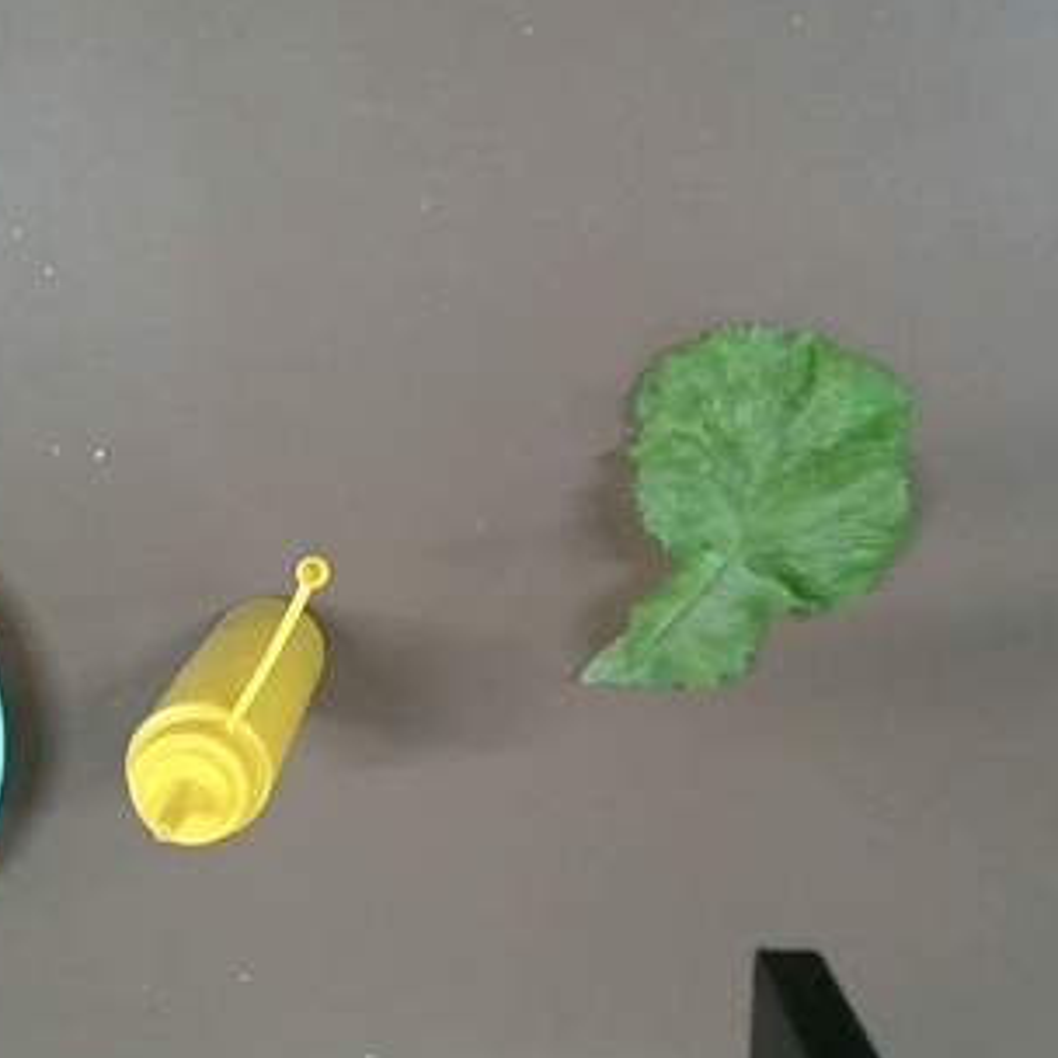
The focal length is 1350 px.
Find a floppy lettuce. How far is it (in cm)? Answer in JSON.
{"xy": [770, 433], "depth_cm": 54.2}
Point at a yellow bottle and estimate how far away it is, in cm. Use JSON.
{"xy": [207, 760], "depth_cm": 42.1}
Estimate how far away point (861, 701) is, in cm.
56.6
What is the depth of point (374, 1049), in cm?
60.3
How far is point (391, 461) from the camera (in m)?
0.555
